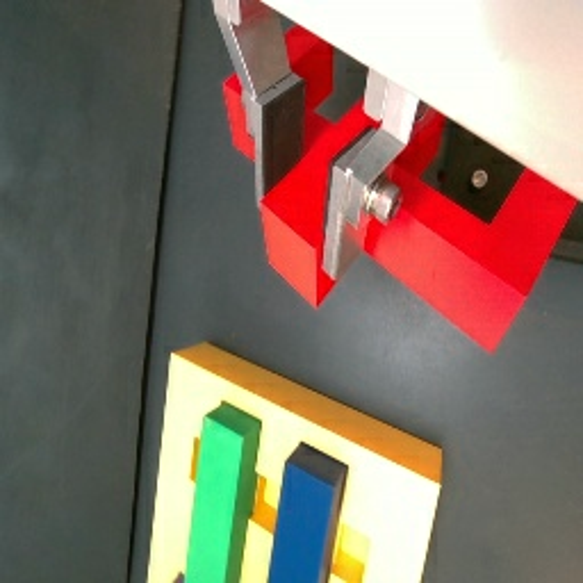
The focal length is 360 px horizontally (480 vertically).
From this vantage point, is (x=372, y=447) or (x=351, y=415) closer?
(x=372, y=447)

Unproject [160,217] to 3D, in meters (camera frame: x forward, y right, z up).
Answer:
(0.391, -0.136, 0.063)

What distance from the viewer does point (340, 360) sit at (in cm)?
31.1

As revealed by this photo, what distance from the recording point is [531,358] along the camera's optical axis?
25.1 cm

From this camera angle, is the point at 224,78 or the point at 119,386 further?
the point at 119,386

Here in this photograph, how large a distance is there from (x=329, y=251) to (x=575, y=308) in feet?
0.68

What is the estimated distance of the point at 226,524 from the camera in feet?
0.89

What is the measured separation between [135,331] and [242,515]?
19.6 cm

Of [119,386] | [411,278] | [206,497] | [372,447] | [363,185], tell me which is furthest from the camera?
[119,386]

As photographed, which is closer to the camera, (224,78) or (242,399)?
(242,399)

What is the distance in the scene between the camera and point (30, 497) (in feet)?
1.23

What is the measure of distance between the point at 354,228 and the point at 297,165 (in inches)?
1.82

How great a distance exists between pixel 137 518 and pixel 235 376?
235 millimetres

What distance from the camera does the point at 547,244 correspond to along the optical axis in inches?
5.37

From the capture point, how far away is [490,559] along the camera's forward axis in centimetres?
26.7

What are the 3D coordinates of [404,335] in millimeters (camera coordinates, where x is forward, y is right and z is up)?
(288, 96, -25)

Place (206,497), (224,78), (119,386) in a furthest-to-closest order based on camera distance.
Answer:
(119,386)
(224,78)
(206,497)

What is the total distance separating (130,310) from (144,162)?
0.389 feet

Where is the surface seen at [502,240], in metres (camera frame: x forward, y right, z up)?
(0.139, 0.085, 0.016)

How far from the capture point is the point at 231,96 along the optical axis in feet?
0.66

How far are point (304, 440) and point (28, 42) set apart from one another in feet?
1.15

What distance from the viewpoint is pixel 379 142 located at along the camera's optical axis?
0.12 meters

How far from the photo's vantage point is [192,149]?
0.37 metres
